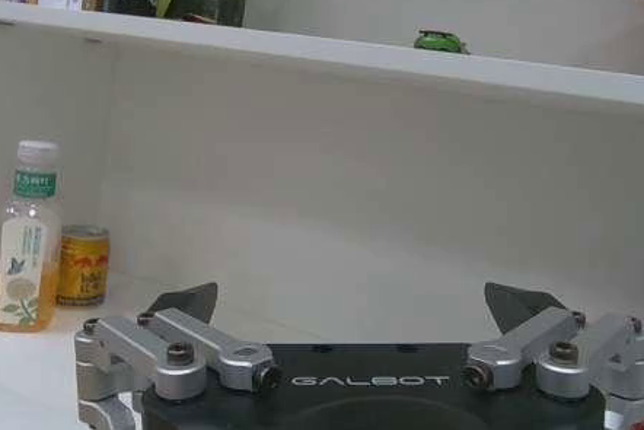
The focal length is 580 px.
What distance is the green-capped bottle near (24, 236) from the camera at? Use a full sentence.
The green-capped bottle near (24, 236) lies at roughly 23.4in from the camera.
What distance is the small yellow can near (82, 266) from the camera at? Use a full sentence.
The small yellow can near (82, 266) lies at roughly 26.7in from the camera.
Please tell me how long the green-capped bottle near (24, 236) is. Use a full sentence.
Physically, the green-capped bottle near (24, 236) is about 8.1in in length.
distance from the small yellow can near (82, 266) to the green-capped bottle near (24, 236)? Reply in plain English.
Straight-line distance, the small yellow can near (82, 266) to the green-capped bottle near (24, 236): 3.9in.
